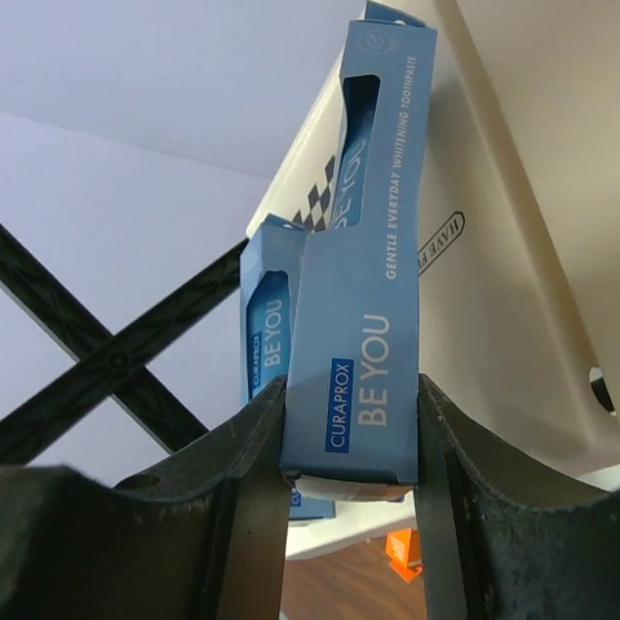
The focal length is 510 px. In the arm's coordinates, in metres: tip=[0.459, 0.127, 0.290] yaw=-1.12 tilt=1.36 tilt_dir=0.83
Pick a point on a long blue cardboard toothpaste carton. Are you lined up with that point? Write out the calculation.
Long blue cardboard toothpaste carton: at (271, 257)
Spot straight below the gripper: (463, 388)
Error right in the image: about -0.120 m
Error up in the image: about 0.083 m
Image right, in the arm's axes = (cos(yaw), sin(yaw)) = (cos(-1.12), sin(-1.12)) = (0.436, -0.900)
Image up, in the arm's axes = (-sin(yaw), cos(yaw)) = (0.900, 0.436)
Move = error right * image right + error up * image up = -0.120 * (0.436, -0.900) + 0.083 * (0.900, 0.436) = (0.022, 0.144) m
Goal = tip + move = (0.459, 0.127) + (0.022, 0.144) = (0.481, 0.271) m
Distance to move = sqrt(0.022^2 + 0.144^2) = 0.146 m
Lined up (within 0.02 m)? 0.146 >= 0.02, so no
